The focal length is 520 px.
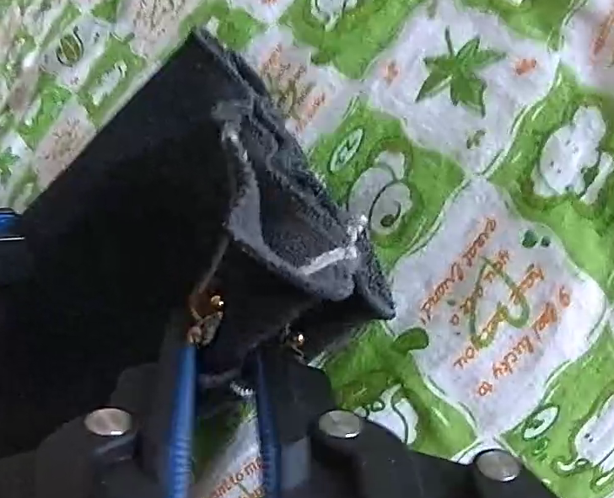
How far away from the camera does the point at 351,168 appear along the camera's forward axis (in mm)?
149

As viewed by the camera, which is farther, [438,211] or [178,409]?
[438,211]

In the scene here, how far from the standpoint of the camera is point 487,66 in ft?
0.44

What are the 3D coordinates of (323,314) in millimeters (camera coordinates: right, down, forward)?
(4, 16, 128)

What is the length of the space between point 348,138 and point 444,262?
48 mm

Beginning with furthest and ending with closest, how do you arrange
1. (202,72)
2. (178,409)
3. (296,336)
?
(202,72), (296,336), (178,409)

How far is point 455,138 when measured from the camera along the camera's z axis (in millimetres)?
135

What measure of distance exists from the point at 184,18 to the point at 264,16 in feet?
0.15

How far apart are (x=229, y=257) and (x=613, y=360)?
95 mm

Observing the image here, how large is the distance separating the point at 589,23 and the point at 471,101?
0.04m

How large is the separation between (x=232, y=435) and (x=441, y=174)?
9.2cm

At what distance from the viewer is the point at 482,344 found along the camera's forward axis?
4.66 inches

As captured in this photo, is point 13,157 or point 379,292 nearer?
point 379,292

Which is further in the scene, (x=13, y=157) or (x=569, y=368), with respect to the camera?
(x=13, y=157)

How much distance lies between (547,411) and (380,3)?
0.431 ft

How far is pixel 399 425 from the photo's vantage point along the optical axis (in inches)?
4.81

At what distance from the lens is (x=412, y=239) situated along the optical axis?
0.14 m

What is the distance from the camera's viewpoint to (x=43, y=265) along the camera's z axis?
0.17 m

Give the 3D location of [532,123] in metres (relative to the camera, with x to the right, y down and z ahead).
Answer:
(0.061, -0.031, 0.125)

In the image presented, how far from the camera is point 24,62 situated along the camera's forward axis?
0.29 metres

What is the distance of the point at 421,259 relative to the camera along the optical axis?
133 mm

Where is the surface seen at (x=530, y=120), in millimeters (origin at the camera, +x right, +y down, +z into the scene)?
(60, -32, 126)

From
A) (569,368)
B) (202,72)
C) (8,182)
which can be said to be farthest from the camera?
(8,182)
